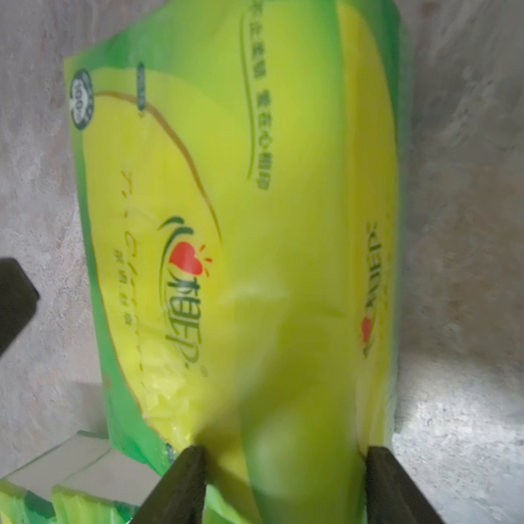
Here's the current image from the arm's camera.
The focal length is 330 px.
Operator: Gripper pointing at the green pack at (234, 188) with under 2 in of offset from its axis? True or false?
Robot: False
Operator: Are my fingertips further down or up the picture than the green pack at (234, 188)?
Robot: The fingertips are further down in the picture.
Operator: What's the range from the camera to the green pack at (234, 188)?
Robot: 3 in from the camera.
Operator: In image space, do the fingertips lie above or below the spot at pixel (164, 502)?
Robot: The fingertips appear above the spot at pixel (164, 502) in the picture.
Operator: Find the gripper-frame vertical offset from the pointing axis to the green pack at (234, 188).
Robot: You'd move 3 in up.
